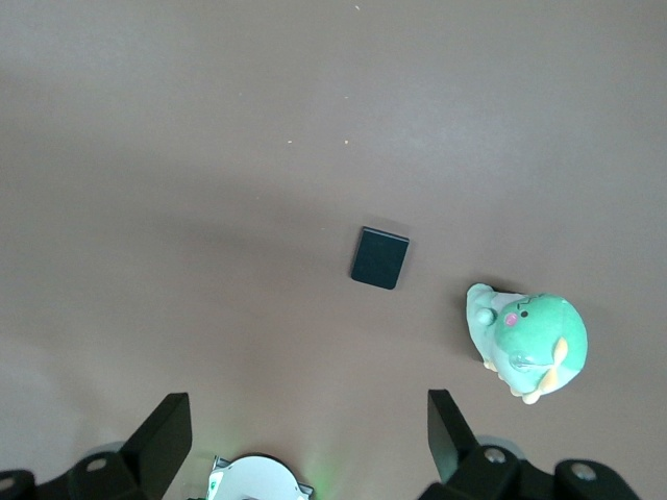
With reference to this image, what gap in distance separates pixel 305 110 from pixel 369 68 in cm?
10.7

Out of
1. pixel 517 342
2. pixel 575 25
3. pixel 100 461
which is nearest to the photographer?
pixel 100 461

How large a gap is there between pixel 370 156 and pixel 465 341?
327mm

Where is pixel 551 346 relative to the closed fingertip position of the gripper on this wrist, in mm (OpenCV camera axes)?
(252, 46, 284)

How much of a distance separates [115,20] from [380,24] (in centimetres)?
38.3

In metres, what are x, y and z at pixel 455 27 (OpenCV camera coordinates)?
(0.163, -0.304, 0.542)

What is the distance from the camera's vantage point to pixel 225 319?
67.1 centimetres

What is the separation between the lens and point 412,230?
611mm

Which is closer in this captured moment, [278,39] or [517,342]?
[517,342]

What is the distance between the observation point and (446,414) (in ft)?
0.420

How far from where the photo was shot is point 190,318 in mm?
677

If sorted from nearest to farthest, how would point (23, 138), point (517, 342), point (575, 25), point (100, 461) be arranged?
point (100, 461) < point (517, 342) < point (575, 25) < point (23, 138)

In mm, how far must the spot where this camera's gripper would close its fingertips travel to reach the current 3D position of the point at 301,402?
571

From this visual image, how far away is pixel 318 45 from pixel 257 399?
1.889 ft

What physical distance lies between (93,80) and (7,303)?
421mm

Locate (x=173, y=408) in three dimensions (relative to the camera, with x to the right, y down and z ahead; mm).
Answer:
(-55, 53, 135)

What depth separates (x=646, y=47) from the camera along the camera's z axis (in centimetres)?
52.7

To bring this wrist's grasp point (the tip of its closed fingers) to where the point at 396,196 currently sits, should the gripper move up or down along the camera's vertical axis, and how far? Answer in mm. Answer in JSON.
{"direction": "up", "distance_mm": 142}

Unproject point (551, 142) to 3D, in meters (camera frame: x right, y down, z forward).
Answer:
(0.304, -0.154, 0.564)

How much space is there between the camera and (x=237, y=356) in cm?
68.6

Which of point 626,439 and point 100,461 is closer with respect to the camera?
point 100,461

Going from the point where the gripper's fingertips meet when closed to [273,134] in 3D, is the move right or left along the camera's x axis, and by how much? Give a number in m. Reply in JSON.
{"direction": "left", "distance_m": 0.082}

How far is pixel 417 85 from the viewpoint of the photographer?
0.564 m

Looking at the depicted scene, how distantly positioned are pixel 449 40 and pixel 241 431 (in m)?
0.715

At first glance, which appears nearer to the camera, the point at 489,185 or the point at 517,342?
the point at 517,342

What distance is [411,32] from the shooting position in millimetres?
548

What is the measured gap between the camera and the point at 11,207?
659mm
